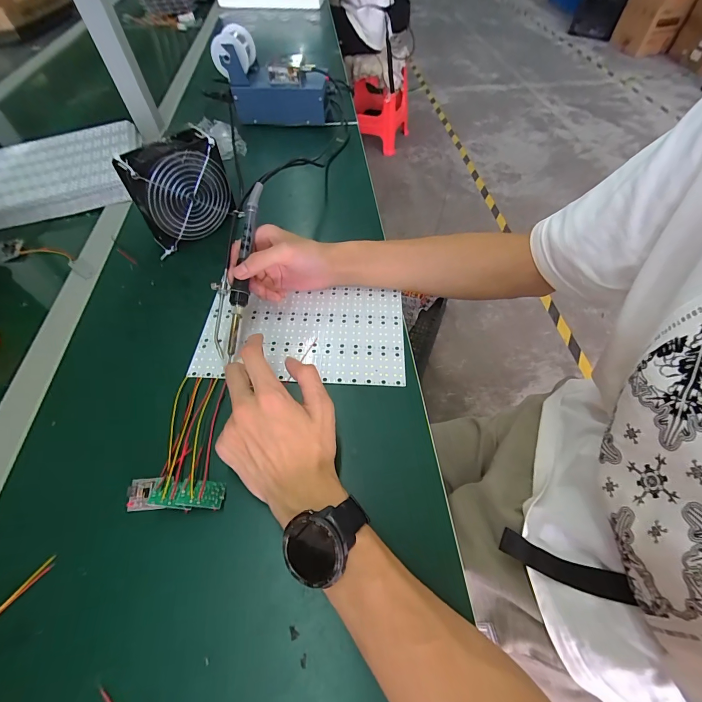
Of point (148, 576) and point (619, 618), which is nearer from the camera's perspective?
point (148, 576)

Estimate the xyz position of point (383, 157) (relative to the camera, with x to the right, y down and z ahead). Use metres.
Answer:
(0.199, -1.177, 2.060)

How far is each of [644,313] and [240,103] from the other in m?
0.756

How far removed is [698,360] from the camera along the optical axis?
0.250 meters

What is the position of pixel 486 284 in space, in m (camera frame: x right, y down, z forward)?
(0.168, -0.082, 0.420)

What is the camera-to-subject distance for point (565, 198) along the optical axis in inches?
73.76

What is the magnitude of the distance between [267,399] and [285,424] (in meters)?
0.025

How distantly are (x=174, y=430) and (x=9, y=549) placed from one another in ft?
0.477

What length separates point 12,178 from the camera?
0.571 meters

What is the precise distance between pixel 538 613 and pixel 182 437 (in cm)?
39.2

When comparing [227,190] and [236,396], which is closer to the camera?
[236,396]

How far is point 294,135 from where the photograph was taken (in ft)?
2.321

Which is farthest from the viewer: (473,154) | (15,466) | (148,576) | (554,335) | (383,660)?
(473,154)

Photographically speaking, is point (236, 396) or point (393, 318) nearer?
point (236, 396)

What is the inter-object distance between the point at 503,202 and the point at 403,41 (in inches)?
47.40

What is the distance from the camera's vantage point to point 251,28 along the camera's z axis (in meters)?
1.182

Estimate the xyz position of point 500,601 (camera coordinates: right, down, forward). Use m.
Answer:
(0.161, 0.271, 0.366)

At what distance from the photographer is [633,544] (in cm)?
27.3

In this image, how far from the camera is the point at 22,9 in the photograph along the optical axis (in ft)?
3.608

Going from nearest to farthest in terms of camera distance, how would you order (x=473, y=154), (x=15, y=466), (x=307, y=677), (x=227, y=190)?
(x=307, y=677) < (x=15, y=466) < (x=227, y=190) < (x=473, y=154)

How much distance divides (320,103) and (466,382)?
931 millimetres

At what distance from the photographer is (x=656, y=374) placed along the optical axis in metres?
0.277

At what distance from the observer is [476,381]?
1201 millimetres
